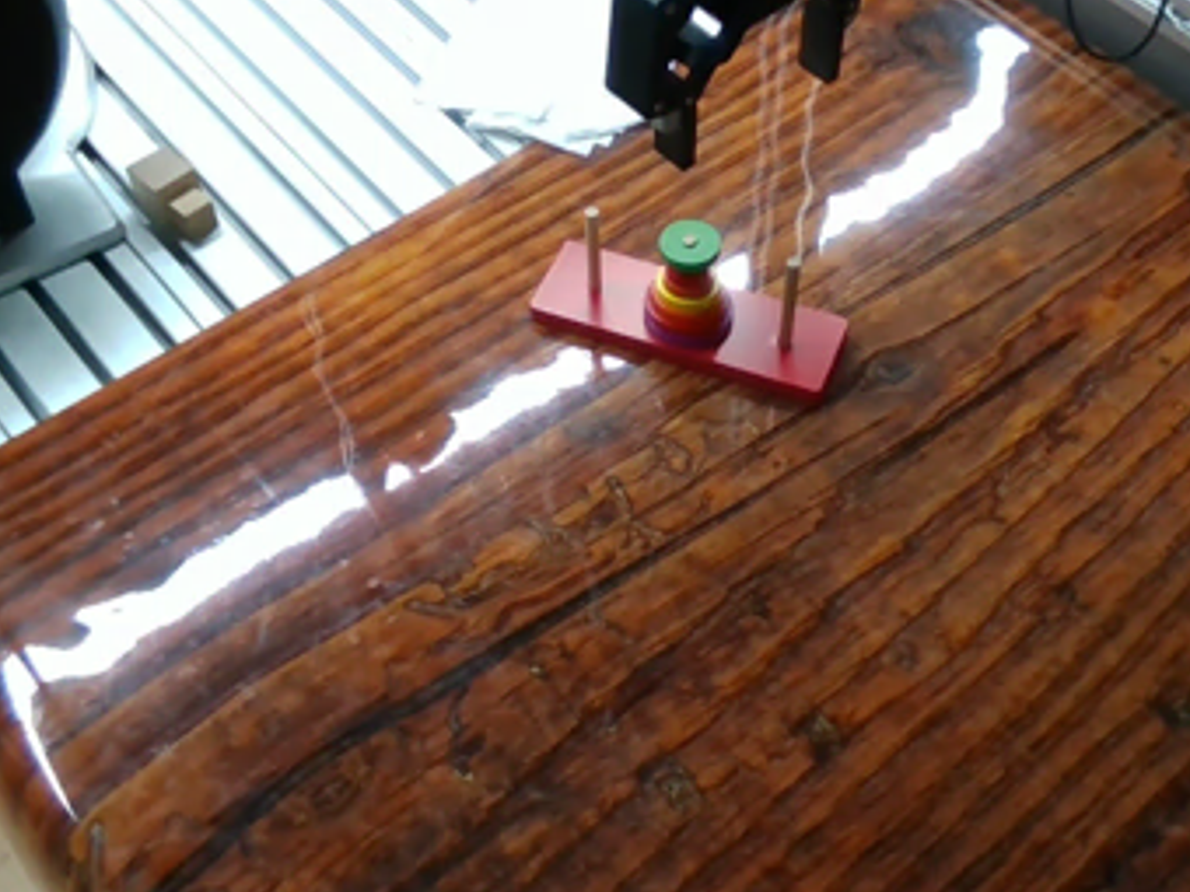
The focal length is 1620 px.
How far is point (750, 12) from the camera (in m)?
0.670
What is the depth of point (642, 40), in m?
0.650
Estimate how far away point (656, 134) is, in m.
0.712
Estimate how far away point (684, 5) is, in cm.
68.5
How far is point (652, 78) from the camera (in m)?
0.661
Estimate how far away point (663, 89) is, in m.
0.670
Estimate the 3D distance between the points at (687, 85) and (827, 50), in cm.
9.8
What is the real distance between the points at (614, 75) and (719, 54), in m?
0.045
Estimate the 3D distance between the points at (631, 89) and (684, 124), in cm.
3.7
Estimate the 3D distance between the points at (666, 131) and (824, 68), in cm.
9.9
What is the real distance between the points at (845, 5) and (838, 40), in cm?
2.0
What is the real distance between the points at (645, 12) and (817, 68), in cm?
14.3
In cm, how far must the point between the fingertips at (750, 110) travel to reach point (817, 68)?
4.2
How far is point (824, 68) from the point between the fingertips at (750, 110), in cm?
4.3
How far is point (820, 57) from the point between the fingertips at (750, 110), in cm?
4.3
